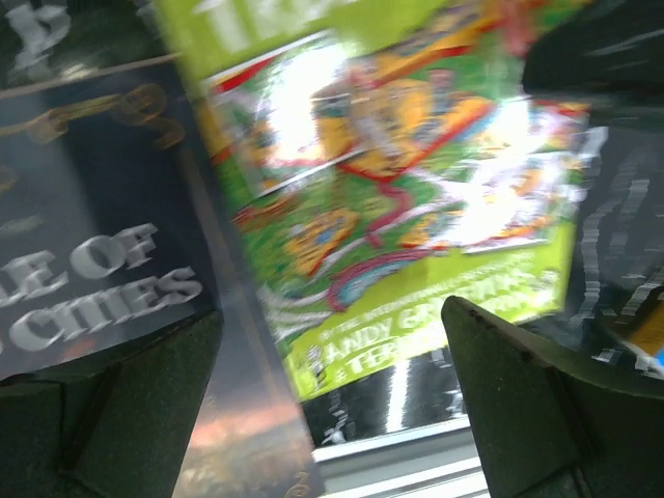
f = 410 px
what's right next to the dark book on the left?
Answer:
A green book with a colourful illustrated cover is to its right.
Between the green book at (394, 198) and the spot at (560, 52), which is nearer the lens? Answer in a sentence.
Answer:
For the spot at (560, 52) versus the green book at (394, 198), closer to the camera is the spot at (560, 52).
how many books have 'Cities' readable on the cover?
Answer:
One
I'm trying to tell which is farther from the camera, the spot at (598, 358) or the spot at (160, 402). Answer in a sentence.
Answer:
Between the spot at (598, 358) and the spot at (160, 402), the object deeper in the scene is the spot at (598, 358).
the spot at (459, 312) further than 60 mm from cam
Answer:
Yes.
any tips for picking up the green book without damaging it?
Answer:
Grip by the edges, don't bend the cover
